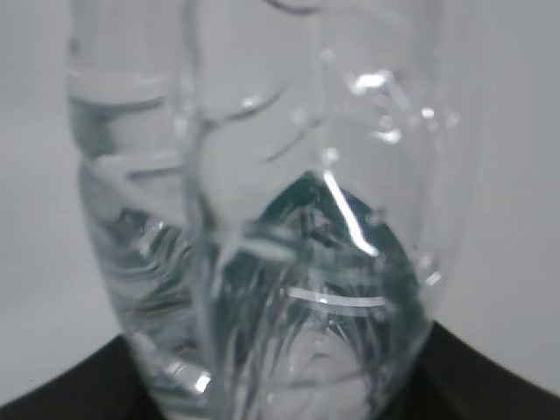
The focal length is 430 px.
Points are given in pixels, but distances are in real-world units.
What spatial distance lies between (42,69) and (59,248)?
108 millimetres

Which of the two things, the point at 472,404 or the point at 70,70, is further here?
the point at 70,70

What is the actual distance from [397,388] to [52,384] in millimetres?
61

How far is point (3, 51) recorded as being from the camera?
21.9 cm

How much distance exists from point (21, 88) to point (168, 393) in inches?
8.39

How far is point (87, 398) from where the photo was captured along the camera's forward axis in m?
0.064

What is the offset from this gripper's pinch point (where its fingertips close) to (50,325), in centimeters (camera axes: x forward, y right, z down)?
(14.8, -14.3, 5.6)

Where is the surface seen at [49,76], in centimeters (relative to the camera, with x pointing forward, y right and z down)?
(25.0, -13.4, -6.8)

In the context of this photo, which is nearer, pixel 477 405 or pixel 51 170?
pixel 477 405

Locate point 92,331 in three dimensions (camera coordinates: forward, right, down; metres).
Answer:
(0.311, -0.136, 0.099)

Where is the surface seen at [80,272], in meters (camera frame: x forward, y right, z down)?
(0.292, -0.136, 0.053)

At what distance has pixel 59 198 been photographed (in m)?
0.267

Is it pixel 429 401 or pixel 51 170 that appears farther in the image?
pixel 51 170

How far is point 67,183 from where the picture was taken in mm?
272

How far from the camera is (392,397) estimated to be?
87mm

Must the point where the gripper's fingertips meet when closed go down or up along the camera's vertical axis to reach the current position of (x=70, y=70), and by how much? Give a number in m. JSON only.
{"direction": "up", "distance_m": 0.101}

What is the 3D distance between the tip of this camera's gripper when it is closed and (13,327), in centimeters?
19.7

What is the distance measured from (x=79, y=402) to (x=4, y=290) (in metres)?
0.210

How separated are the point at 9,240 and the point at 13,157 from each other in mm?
44

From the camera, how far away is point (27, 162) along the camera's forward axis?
0.790 ft

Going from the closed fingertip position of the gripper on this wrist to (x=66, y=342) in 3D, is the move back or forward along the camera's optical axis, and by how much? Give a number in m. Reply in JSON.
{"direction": "forward", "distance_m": 0.165}

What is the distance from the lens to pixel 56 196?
26.4 cm

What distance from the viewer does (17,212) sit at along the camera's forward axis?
0.777ft

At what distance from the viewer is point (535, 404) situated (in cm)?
6.0

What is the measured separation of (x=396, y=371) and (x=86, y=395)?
0.181 ft
